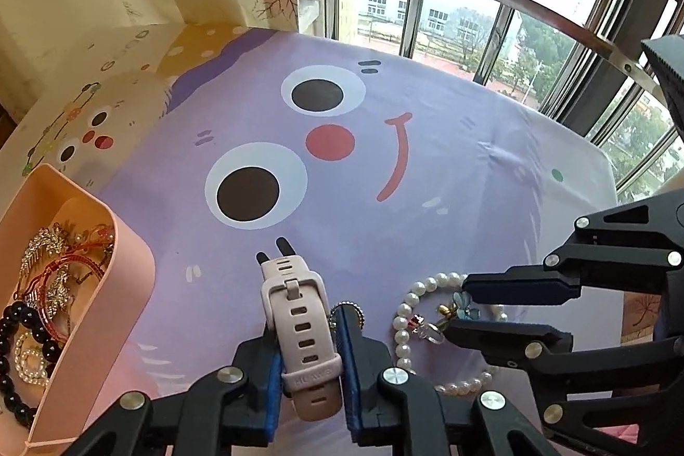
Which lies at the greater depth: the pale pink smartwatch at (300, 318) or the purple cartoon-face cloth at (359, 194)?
The purple cartoon-face cloth
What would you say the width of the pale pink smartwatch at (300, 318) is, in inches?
Roughly 0.7 in
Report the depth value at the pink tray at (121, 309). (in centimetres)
Roughly 15.2 cm
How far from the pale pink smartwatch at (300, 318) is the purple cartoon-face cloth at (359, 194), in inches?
Roughly 4.6 in
